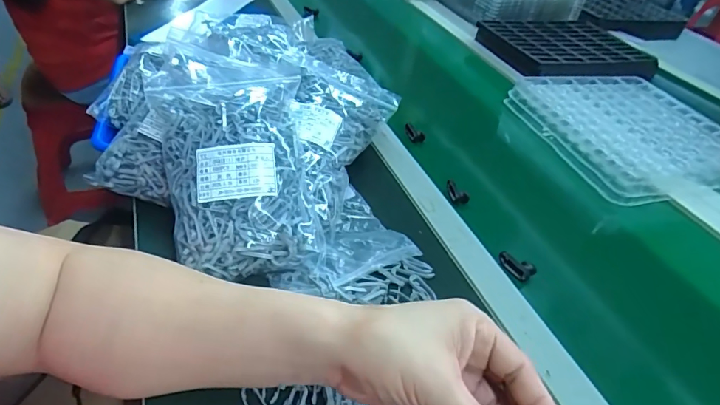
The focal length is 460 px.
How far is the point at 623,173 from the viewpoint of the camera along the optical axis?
592 millimetres

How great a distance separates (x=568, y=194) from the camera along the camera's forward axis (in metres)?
0.69

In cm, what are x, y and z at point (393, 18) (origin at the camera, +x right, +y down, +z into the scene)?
(8.8, -50.2, 121.9)

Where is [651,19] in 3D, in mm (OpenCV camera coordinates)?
(701, -445, 1129)

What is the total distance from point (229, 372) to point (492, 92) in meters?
0.88

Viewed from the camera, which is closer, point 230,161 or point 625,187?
point 230,161

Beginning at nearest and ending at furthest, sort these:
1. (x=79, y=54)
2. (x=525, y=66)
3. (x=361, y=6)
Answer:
(x=525, y=66) < (x=79, y=54) < (x=361, y=6)

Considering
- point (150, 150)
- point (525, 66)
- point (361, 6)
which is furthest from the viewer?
point (361, 6)

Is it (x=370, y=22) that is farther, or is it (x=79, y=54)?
(x=370, y=22)

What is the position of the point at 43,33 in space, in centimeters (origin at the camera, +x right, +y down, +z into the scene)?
(-71.7, -38.0, 95.0)

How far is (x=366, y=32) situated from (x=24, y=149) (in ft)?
4.87

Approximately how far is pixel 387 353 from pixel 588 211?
18.76 inches

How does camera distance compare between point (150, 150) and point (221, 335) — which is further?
point (150, 150)

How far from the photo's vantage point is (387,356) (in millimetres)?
275

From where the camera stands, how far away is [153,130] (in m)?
0.45

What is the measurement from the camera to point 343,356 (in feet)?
0.93

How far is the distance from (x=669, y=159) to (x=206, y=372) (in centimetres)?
61.2

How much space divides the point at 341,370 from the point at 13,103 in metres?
1.99

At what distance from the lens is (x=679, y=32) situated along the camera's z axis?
1146 mm

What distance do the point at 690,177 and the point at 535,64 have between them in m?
0.30

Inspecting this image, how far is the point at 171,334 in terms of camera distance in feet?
0.99

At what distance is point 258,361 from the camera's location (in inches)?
11.93

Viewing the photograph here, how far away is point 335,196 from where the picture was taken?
479 millimetres
